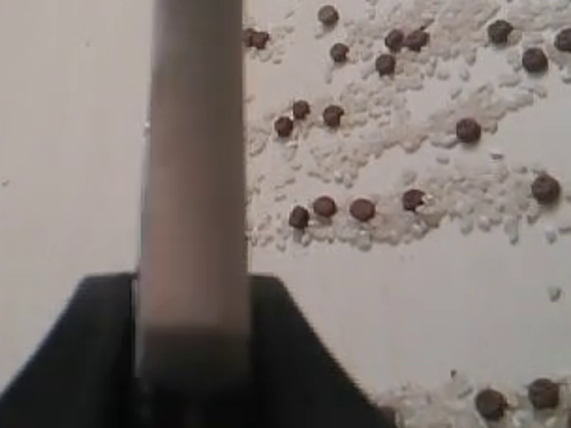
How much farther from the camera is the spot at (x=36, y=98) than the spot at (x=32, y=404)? Approximately 36.8 centimeters
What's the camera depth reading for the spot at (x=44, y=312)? Approximately 37.0 centimeters
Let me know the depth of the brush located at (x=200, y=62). Approximately 9.4 centimeters
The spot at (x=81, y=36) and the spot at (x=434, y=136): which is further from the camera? The spot at (x=81, y=36)
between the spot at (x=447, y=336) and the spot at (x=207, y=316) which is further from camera The spot at (x=447, y=336)
